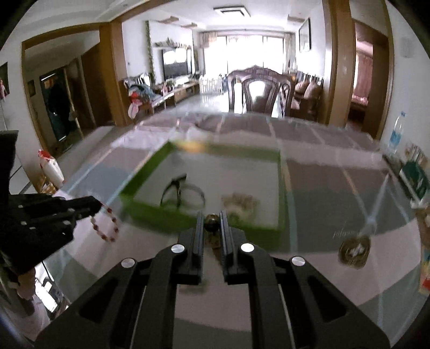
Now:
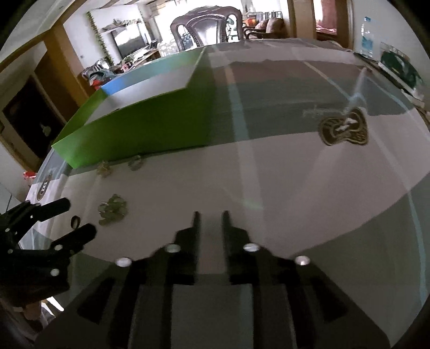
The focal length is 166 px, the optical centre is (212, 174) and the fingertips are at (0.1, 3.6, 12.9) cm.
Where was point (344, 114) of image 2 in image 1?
[359, 237]
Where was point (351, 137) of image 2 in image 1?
[356, 262]
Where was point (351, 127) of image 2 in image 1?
[359, 254]
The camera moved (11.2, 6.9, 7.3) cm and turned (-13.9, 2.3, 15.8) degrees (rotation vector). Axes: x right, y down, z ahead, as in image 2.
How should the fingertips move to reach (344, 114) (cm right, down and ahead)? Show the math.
In image 1: (359, 237)
Lens distortion: too large to triangulate
Estimated depth ≈ 16.6 cm
Right of the camera ≈ 18.6 cm
Down from the camera ≈ -8.4 cm
From the fingertips = (right, down, depth) - fingertips = (18.6, -8.4, 16.6) - (0.1, 3.6, 12.9) = (18.5, -12.0, 3.7) cm
Between the fingers? no
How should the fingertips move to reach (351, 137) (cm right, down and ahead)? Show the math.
In image 1: (356, 262)
Lens distortion: too large to triangulate
Estimated depth ≈ 12.4 cm
Right of the camera ≈ 14.5 cm
Down from the camera ≈ -3.9 cm
From the fingertips = (right, down, depth) - fingertips = (14.5, -3.9, 12.4) - (0.1, 3.6, 12.9) = (14.4, -7.5, -0.5) cm
Between the fingers? no
